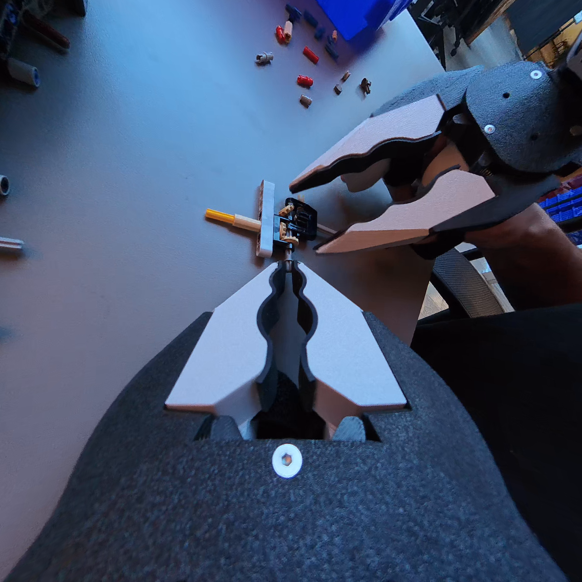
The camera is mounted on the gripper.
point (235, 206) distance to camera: 151 mm
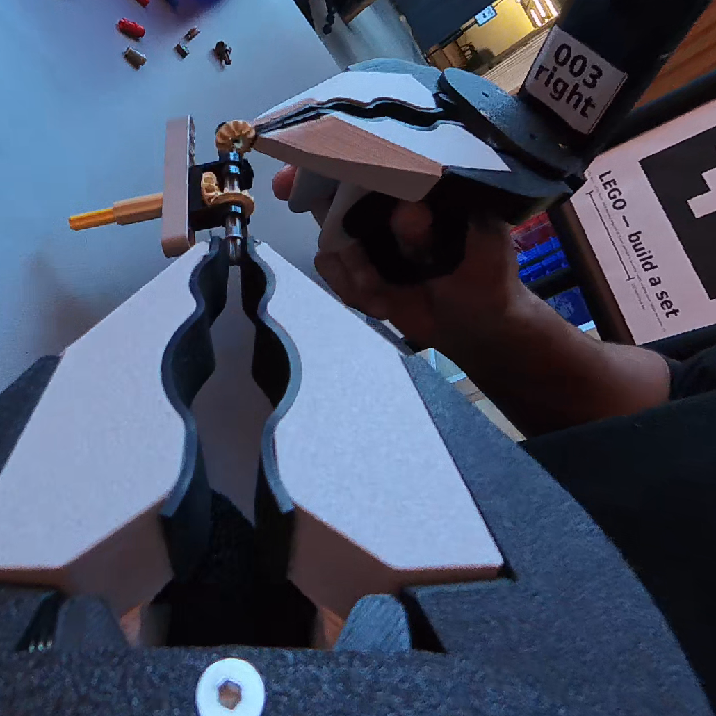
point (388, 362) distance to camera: 99 mm
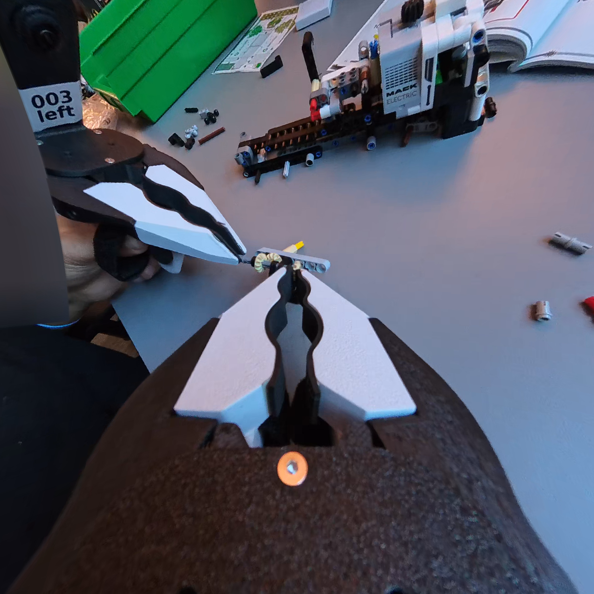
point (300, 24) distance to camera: 347 mm
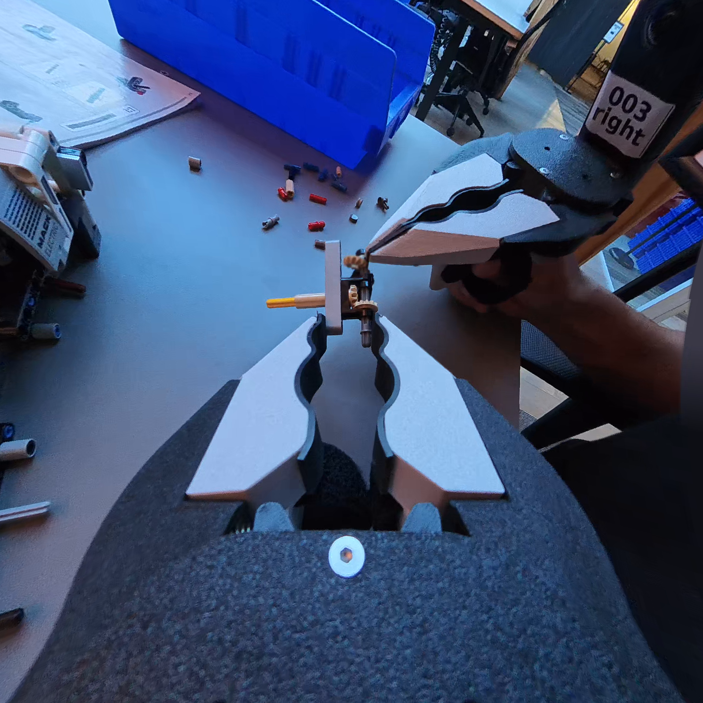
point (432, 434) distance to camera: 77 mm
